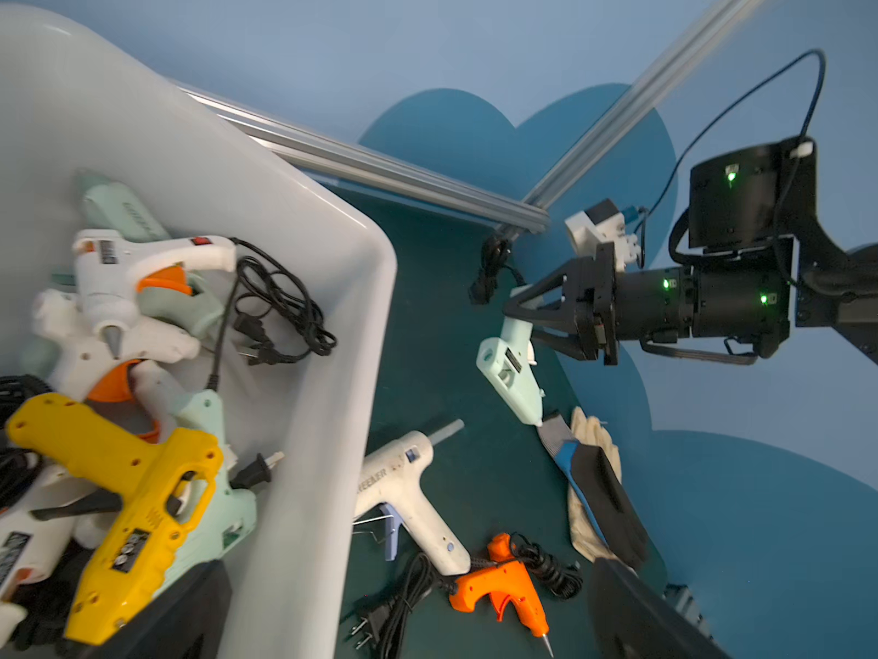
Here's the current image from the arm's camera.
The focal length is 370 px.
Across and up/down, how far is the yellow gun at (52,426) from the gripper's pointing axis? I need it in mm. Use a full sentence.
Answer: The alignment correction needed for the yellow gun at (52,426) in the gripper's own frame is 204 mm to the left and 40 mm down.
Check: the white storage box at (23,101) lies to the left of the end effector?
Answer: yes
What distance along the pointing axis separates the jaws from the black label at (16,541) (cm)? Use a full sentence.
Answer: The axial distance from the jaws to the black label at (16,541) is 6.7 cm.
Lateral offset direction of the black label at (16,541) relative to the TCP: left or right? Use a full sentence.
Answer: The side of the gripper that the black label at (16,541) is on is the left.
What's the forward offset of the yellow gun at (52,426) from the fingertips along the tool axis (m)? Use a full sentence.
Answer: The forward distance from the fingertips along the gripper's axis to the yellow gun at (52,426) is 0.107 m.
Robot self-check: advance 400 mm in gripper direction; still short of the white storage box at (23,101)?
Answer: no
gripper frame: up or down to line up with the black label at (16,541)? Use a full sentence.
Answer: In the tool frame, pointing straight at the black label at (16,541) requires the gripper to move down.
